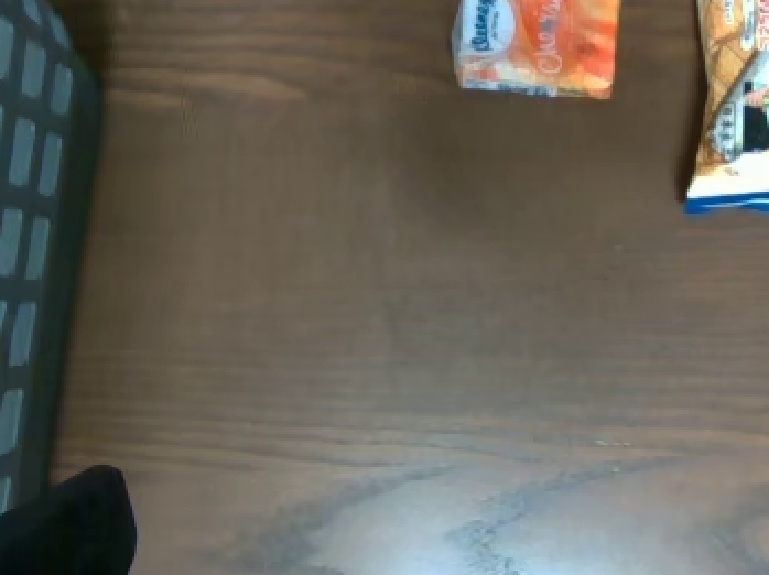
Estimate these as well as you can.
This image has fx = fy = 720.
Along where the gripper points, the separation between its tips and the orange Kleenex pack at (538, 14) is 27.0 cm.
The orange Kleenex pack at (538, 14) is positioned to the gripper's right.
